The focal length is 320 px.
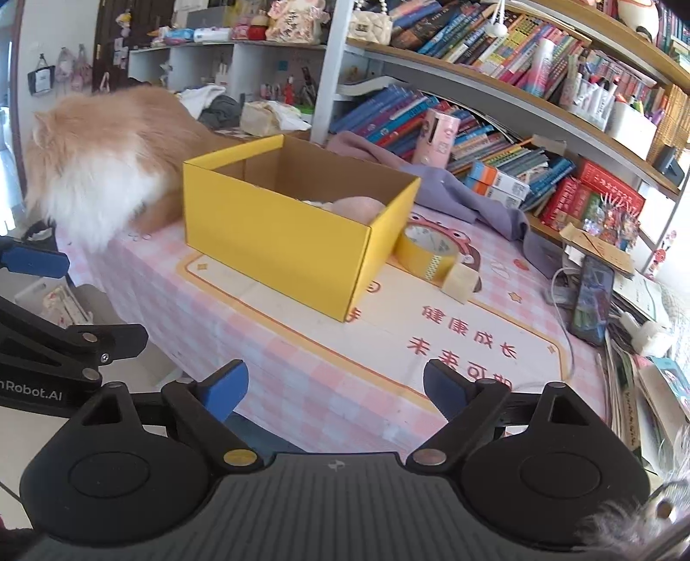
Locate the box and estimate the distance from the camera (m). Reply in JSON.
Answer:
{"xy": [277, 234], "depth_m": 0.322}

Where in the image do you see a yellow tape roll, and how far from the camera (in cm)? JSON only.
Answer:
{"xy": [427, 253], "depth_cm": 42.6}

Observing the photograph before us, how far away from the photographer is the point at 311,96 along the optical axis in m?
0.930

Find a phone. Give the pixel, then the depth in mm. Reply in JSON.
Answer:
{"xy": [593, 298], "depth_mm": 423}

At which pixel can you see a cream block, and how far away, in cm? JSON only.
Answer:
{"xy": [462, 282], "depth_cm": 41.2}

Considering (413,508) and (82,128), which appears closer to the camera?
(413,508)

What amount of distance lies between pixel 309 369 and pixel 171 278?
0.201 metres

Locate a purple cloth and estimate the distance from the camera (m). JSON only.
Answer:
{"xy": [466, 199], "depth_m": 0.642}

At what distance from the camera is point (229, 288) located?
14.09 inches

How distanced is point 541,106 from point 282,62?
0.946 metres

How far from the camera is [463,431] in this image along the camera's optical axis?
0.066 m

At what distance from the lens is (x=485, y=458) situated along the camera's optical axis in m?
0.052

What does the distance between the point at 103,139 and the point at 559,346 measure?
67.4 cm

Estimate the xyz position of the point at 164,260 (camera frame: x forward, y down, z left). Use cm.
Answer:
(37.2, -3.4, 21.6)

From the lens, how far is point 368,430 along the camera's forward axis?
0.921 feet

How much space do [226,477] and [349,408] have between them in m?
0.249

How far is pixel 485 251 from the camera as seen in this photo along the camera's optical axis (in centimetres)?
56.6

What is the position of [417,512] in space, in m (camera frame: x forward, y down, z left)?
(0.040, 0.035, -0.013)

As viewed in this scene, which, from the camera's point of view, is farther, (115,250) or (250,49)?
(250,49)

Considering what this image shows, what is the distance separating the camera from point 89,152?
27.1cm

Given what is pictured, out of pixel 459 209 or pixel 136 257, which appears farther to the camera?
pixel 459 209

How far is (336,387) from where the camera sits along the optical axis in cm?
28.5
